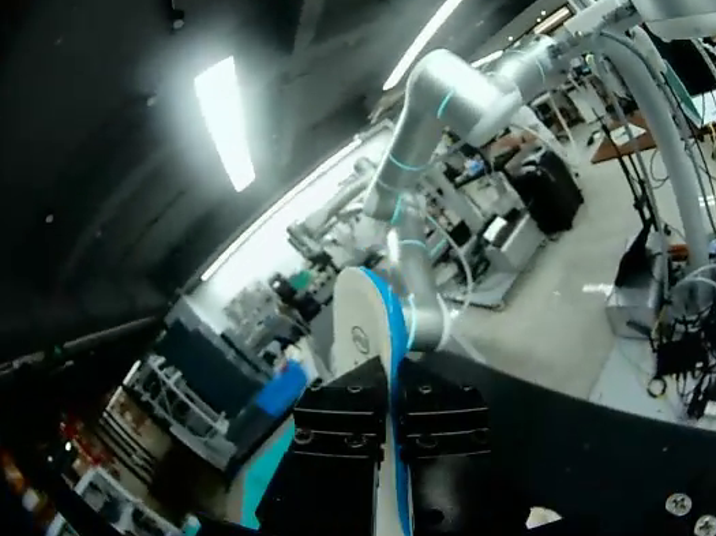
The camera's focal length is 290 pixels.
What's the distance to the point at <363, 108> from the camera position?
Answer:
179 inches
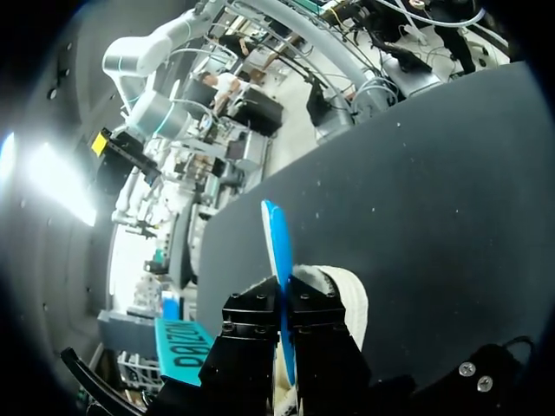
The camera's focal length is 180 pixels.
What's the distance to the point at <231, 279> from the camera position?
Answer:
15 inches
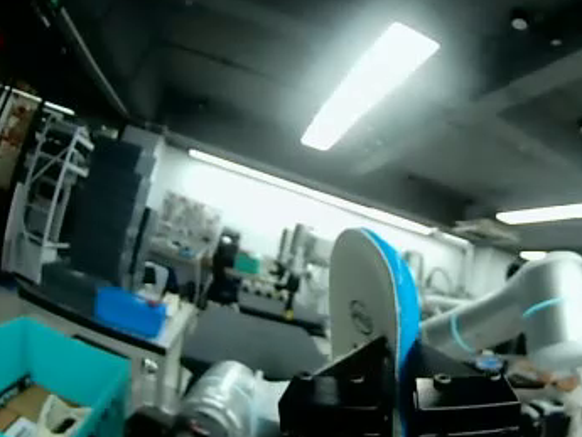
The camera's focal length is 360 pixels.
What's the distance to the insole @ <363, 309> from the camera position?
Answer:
5 inches
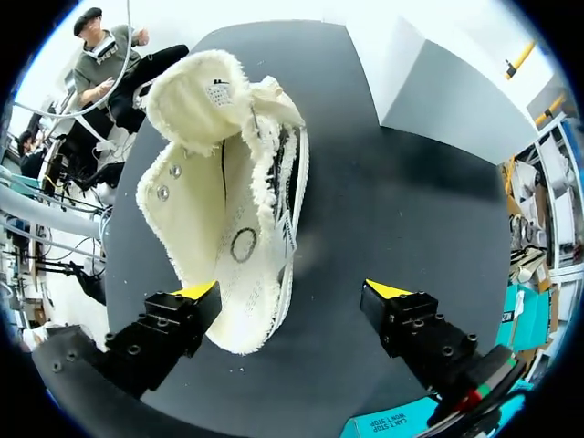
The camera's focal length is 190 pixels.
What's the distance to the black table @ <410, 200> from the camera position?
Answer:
7 inches
